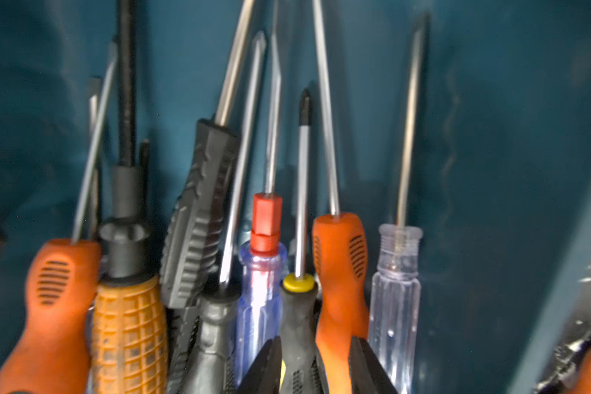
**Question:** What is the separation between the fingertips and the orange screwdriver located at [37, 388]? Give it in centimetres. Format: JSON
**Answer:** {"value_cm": 11}

